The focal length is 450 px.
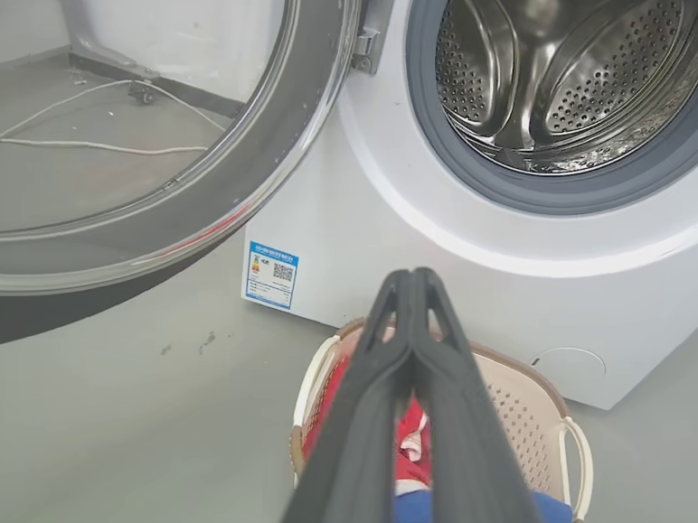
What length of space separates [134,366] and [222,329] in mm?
117

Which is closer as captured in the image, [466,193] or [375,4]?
[375,4]

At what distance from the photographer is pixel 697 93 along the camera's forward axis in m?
0.388

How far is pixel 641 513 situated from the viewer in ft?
1.849

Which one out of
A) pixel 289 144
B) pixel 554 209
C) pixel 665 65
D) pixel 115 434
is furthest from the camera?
pixel 665 65

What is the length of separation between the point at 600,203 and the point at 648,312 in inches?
6.80

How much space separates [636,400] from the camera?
2.340 feet

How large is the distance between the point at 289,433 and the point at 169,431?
0.452 feet

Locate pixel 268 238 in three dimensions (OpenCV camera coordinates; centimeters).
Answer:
(-10.3, -3.0, 61.1)

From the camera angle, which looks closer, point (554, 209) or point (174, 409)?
point (554, 209)

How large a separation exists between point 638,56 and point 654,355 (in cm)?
51.1

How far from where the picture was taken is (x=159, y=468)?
0.535 meters

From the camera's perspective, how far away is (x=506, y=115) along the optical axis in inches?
31.37

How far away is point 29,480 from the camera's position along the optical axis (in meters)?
0.511

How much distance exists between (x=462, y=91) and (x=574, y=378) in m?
0.523

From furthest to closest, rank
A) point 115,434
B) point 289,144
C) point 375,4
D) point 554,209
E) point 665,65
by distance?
point 665,65
point 115,434
point 554,209
point 375,4
point 289,144

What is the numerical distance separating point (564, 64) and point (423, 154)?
1.435 ft

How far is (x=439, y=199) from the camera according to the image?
20.52 inches

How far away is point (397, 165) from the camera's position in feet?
1.679

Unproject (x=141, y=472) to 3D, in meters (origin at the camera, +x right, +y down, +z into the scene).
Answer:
(-0.225, 0.232, 0.530)

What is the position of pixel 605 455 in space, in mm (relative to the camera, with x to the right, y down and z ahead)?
(389, 302, 624)

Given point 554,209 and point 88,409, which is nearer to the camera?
point 554,209

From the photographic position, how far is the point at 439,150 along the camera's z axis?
1.598 feet
